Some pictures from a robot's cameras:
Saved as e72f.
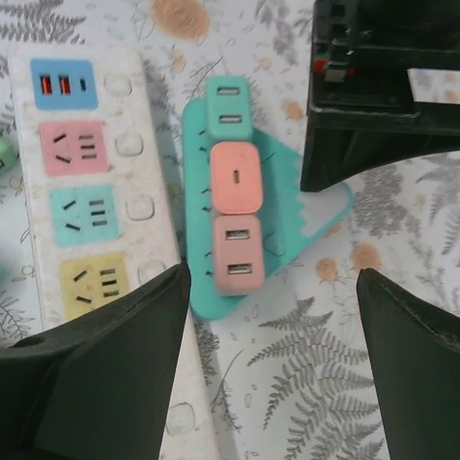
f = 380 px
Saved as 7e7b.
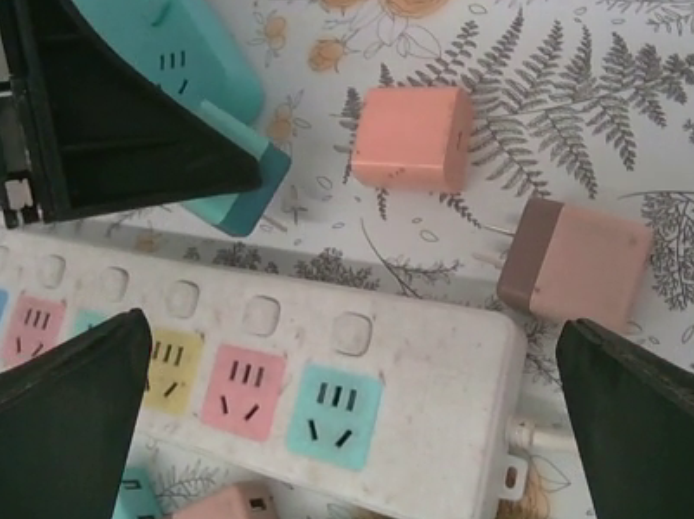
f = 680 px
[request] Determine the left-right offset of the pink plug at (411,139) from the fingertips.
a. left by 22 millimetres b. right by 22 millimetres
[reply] b. right by 22 millimetres
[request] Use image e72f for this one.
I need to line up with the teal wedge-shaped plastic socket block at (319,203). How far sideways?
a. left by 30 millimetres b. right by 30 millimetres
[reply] b. right by 30 millimetres
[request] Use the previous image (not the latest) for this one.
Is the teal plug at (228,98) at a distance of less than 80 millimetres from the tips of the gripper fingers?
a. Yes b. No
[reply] b. No
